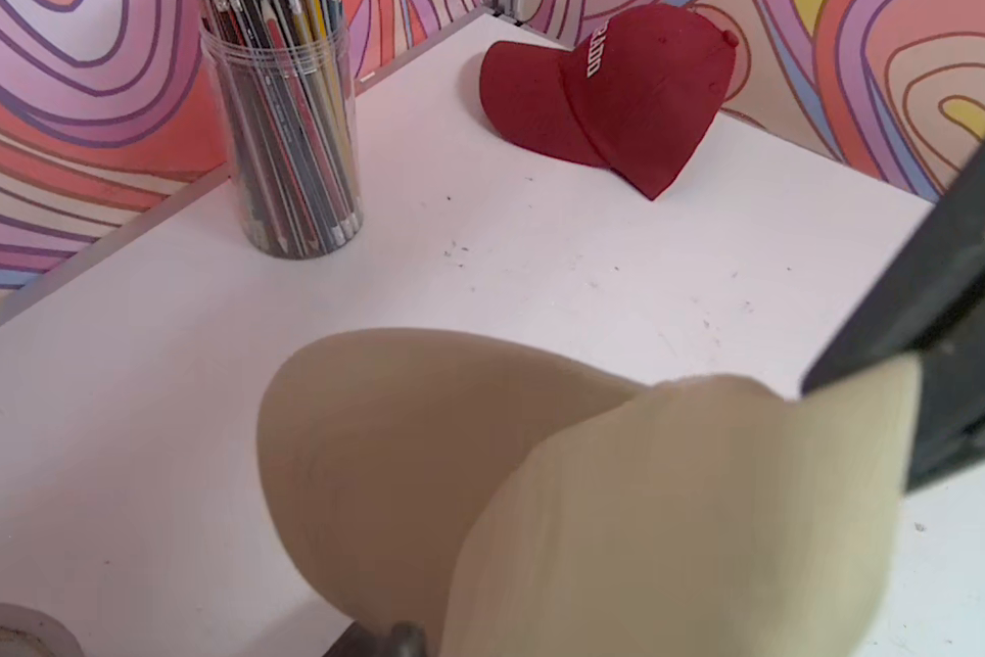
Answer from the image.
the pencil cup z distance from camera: 39.7 centimetres.
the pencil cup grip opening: 7.7 centimetres.
